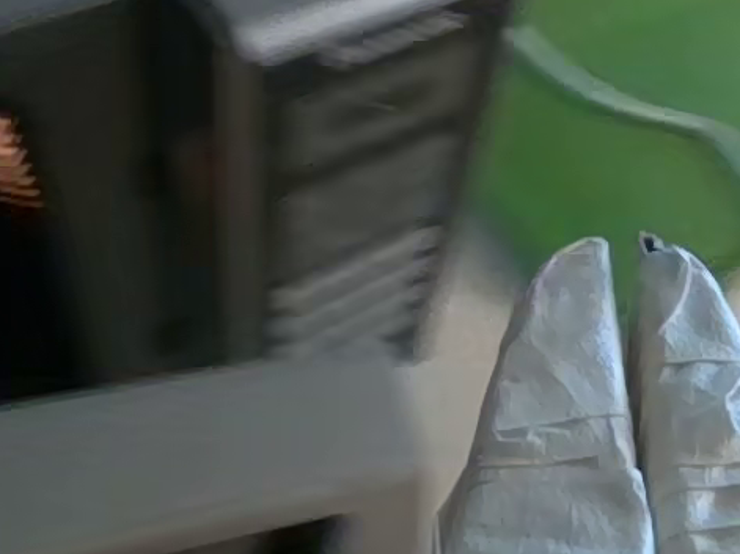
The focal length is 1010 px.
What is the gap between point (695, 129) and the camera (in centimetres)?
66.1

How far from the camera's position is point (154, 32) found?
264mm

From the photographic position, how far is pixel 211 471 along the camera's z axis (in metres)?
0.191

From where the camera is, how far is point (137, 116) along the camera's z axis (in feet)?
0.945

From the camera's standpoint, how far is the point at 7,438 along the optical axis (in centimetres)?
19.1

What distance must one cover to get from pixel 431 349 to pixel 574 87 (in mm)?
237

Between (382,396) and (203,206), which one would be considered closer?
(382,396)

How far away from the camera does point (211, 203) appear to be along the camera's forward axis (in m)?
0.304

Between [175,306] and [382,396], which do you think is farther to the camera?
[175,306]

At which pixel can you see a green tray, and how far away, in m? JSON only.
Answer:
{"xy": [718, 63], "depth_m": 0.697}

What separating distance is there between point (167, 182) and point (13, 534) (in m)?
0.144

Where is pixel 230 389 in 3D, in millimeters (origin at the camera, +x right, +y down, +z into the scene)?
(-26, 22, 201)

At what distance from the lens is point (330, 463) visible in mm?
194

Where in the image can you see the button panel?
[357,189]

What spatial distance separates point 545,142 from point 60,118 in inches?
16.33

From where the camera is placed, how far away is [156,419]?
19.6 cm

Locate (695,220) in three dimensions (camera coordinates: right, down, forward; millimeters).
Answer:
(207, -36, 621)

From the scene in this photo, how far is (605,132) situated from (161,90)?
16.92 inches
